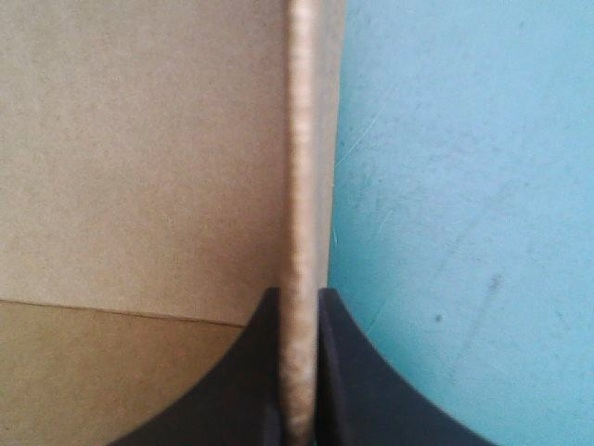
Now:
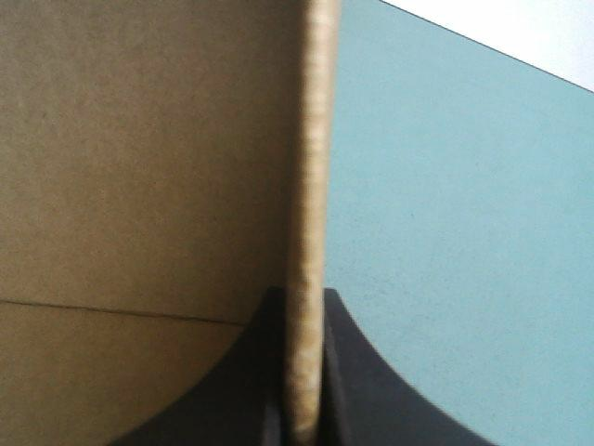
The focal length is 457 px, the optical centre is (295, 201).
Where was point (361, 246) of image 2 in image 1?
[425, 82]
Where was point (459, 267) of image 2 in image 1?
[588, 103]
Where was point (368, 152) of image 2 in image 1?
out of view
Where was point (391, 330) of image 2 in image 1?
[464, 201]
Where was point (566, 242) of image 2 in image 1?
out of view
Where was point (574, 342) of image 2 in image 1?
out of view
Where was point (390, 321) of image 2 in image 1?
[464, 189]
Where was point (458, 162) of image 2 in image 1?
out of view
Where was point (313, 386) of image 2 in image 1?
moved
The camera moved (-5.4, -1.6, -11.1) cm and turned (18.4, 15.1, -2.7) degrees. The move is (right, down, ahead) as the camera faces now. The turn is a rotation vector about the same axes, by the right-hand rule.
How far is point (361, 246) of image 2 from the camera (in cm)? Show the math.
Match in image 1: (425, 82)
Lens distortion: small
Without the rotation = (425, 82) rotated by (-18.4, -15.1, 2.7) degrees = (300, 237)
Shift in x = 300 - 361 = -61 px
Pixels from centre = 300 - 295 = 5 px
Depth = (focal length * move right - pixels from centre * move ahead) / shift = (457 * (-5.4) - 5 * (-11.1)) / (-61) = (-2467.8 - (-55.5)) / (-61) = -2412.3 / (-61) = 39.5 cm
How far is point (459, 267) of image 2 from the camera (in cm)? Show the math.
Match in image 1: (588, 103)
Lens distortion: small
Without the rotation = (588, 103) rotated by (-18.4, -15.1, 2.7) degrees = (437, 264)
Shift in x = 437 - 459 = -22 px
Pixels from centre = 437 - 295 = 142 px
Depth = (focal length * move right - pixels from centre * move ahead) / shift = (457 * (-5.4) - 142 * (-11.1)) / (-22) = (-2467.8 - (-1576.2)) / (-22) = -891.6 / (-22) = 40.5 cm
